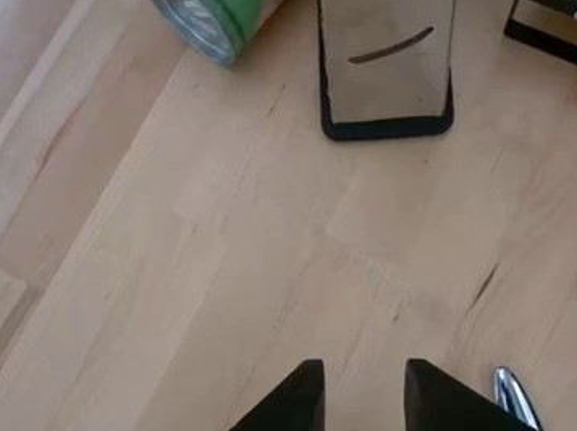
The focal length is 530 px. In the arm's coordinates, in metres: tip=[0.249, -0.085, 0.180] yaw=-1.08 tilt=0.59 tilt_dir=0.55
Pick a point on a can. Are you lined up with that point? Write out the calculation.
Can: pixel (217, 18)
Going straight down, the gripper lands at: (345, 400)
Offset right in the image ≈ -0.068 m
Offset up in the image ≈ 0.203 m
Image right, in the arm's axes = (cos(yaw), sin(yaw)) = (cos(-1.08), sin(-1.08)) = (0.471, -0.882)
Image up, in the arm's axes = (-sin(yaw), cos(yaw)) = (0.882, 0.471)
Move = offset right × image right + offset up × image up = -0.068 × (0.471, -0.882) + 0.203 × (0.882, 0.471) = (0.147, 0.156) m
New position = tip + move = (0.249, -0.085) + (0.147, 0.156) = (0.396, 0.071) m
Distance to move = √(0.147² + 0.156²) = 0.214 m
Lined up (within 0.02 m)? 0.214 ≥ 0.02, so no
